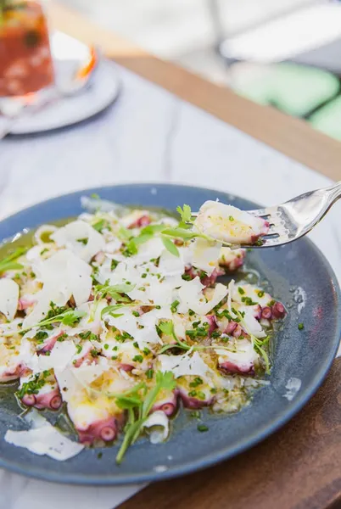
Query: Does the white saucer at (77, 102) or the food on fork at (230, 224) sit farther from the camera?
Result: It's the white saucer.
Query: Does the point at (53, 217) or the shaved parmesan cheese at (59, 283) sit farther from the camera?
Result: It's the point at (53, 217).
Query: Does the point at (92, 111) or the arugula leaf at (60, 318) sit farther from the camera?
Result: It's the point at (92, 111).
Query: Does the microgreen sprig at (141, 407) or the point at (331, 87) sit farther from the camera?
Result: It's the point at (331, 87).
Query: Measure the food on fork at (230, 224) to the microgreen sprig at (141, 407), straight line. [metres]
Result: Estimated: 0.15 m.
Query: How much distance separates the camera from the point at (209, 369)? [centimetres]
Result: About 61 cm from the camera.
